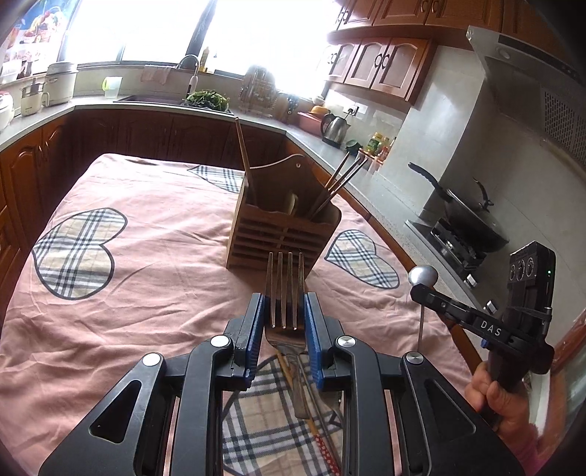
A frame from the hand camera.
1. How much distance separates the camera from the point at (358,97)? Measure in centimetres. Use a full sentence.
Along the camera's viewing axis, the point at (358,97) is 155.5 centimeters out.
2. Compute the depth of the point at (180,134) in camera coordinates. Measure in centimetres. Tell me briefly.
The depth of the point at (180,134) is 114.4 centimeters.
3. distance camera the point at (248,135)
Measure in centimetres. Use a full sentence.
From the look of it, the point at (248,135) is 130.5 centimeters from the camera.
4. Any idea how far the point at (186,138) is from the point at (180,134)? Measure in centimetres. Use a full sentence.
The direct distance between the point at (186,138) and the point at (180,134) works out to 4.6 centimeters.
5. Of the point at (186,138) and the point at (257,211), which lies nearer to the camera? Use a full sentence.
Of the point at (186,138) and the point at (257,211), nearest the camera position is the point at (257,211).
